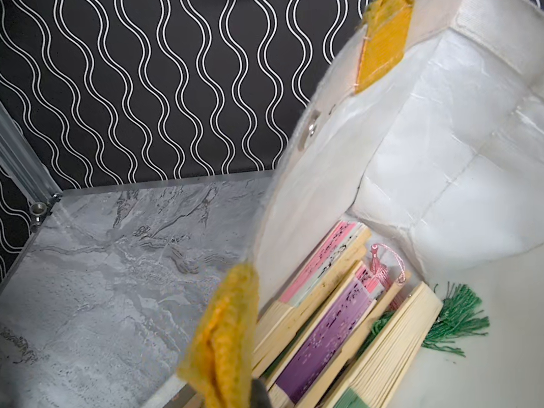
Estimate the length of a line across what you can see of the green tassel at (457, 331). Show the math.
True size ~ 5.4 cm
Edges: (447, 352), (476, 294)
Size in the image = sqrt((476 - 447)**2 + (352 - 294)**2) = 65 px
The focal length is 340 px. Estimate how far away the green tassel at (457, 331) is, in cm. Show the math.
Depth = focal length * true size / size in the image = 340 * 5.4 / 65 = 28.2 cm
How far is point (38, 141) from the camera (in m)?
0.534
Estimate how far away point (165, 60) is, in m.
0.440
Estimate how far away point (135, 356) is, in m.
0.341
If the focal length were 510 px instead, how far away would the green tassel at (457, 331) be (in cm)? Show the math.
Depth = focal length * true size / size in the image = 510 * 5.4 / 65 = 42.4 cm
